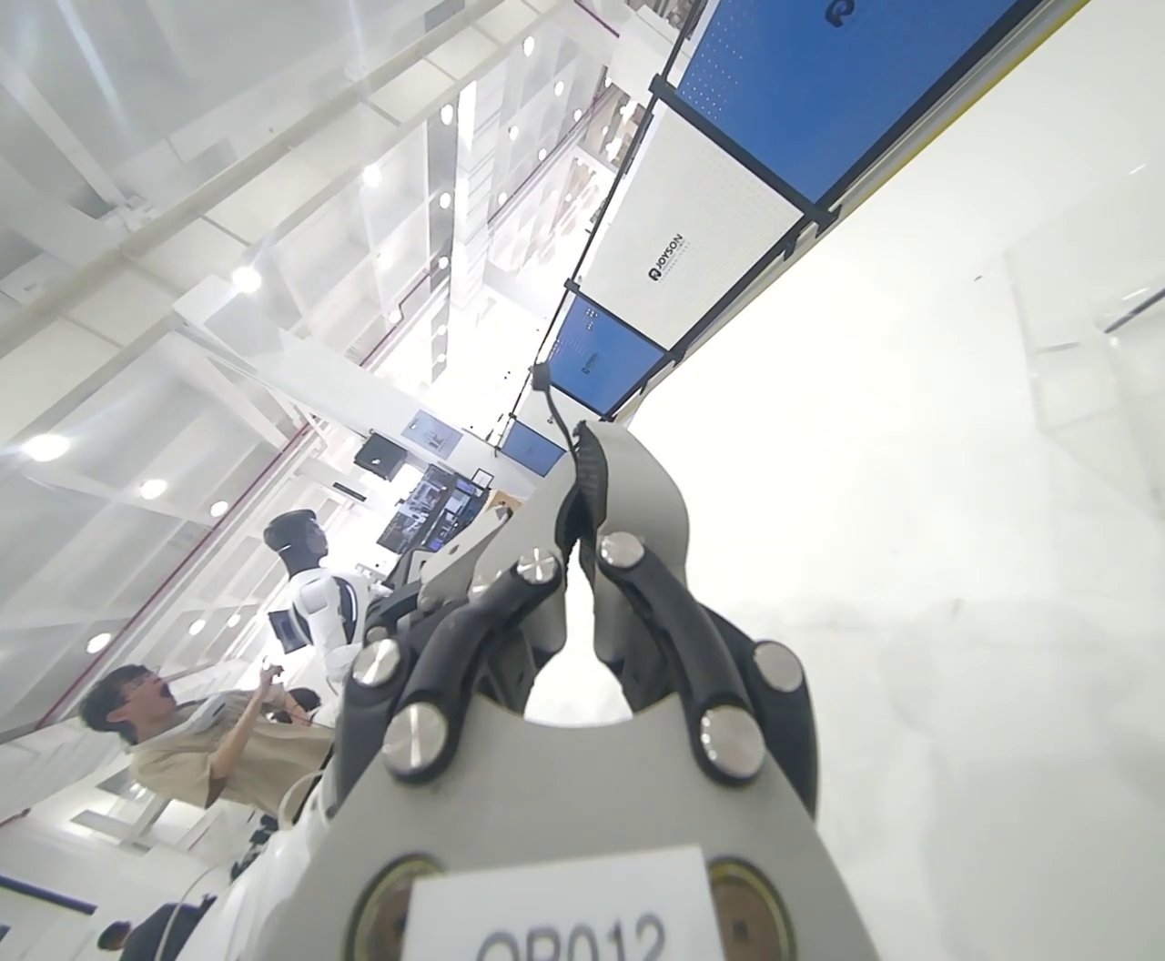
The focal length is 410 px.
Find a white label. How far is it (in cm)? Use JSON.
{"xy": [644, 905], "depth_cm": 4.3}
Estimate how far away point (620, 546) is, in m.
0.09
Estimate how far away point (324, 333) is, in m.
4.39
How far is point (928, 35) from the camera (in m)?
1.37
